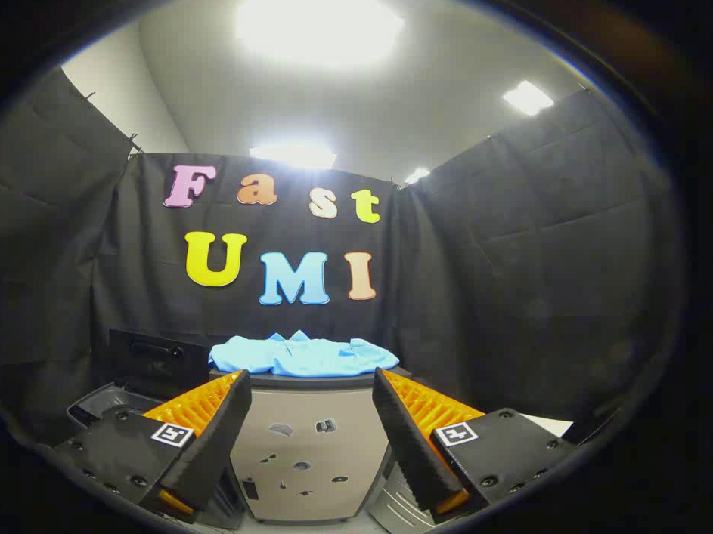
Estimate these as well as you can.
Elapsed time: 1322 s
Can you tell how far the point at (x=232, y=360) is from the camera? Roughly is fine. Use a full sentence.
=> The estimated depth of the point at (x=232, y=360) from the camera is 37 cm.
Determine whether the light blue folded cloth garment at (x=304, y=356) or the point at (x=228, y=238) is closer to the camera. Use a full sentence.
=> Checking the light blue folded cloth garment at (x=304, y=356) against the point at (x=228, y=238), the one with less depth is the light blue folded cloth garment at (x=304, y=356).
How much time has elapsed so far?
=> The elapsed time is 1322 seconds.
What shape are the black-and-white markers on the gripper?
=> Square
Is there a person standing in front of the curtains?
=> No, nobody is there.
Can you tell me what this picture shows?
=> A wide-angle view past two gripper fingers shows a light blue cloth on top of a pale cabinet, with black curtains and colorful letters behind it.
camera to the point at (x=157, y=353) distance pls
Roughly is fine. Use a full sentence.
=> In this image, the depth of the point at (x=157, y=353) is roughly 48 cm.
